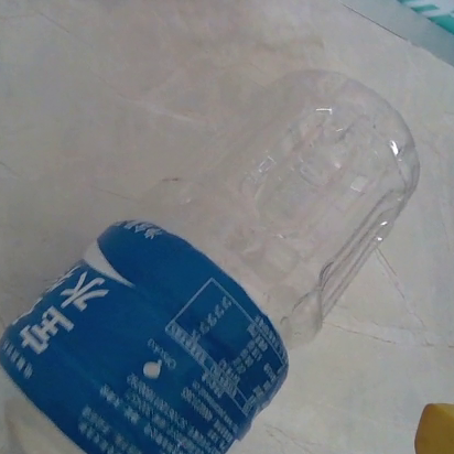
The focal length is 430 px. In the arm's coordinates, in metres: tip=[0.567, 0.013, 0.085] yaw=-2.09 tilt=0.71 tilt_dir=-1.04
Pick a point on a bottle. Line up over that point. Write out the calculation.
Bottle: pixel (180, 364)
Spot straight below the gripper: (199, 429)
Gap right in the image ~ -0.008 m
Gap up in the image ~ 0.015 m
Image right, in the arm's axes = (cos(yaw), sin(yaw)) = (cos(-2.09), sin(-2.09)) = (-0.496, -0.868)
Image up, in the arm's axes = (-sin(yaw), cos(yaw)) = (0.868, -0.496)
Move = gap right * image right + gap up * image up = -0.008 * (-0.496, -0.868) + 0.015 * (0.868, -0.496) = (0.017, 0.000) m
New position = tip + move = (0.567, 0.013) + (0.017, 0.000) = (0.584, 0.013) m
Length of the move = sqrt(0.017**2 + 0.000**2) = 0.017 m
Lined up already (within 0.02 m)? 0.017 < 0.02, so yes
